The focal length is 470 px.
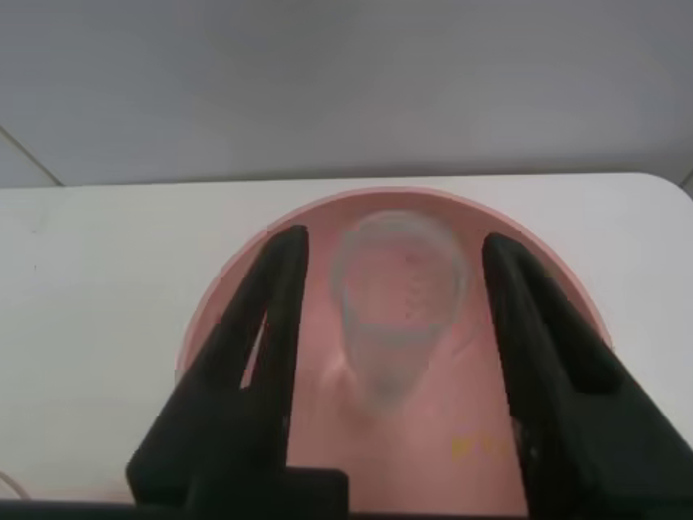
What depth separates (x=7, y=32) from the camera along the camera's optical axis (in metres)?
0.21

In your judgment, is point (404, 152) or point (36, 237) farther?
point (36, 237)

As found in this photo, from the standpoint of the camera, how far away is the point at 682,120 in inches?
9.55

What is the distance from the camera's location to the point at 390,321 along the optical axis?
0.686 feet

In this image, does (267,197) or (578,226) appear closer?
(578,226)

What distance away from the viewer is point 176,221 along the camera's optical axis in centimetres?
28.7

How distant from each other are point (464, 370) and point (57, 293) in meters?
0.23

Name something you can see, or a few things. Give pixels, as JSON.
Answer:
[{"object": "clear tube", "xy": [396, 311]}, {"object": "bowl", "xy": [547, 257]}]

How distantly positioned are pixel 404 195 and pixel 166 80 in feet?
0.43

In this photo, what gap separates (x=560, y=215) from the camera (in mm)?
262

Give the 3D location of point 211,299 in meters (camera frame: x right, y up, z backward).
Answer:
(-0.051, -0.015, -0.180)

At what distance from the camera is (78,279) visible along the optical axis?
275 mm

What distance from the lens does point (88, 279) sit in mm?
274

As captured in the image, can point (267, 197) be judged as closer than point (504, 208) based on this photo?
No

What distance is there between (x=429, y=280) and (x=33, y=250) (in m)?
0.24

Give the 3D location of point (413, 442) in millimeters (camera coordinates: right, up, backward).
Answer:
(30, -82, -208)

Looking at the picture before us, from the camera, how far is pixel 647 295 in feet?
0.77

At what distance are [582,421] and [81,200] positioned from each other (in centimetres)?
31.4
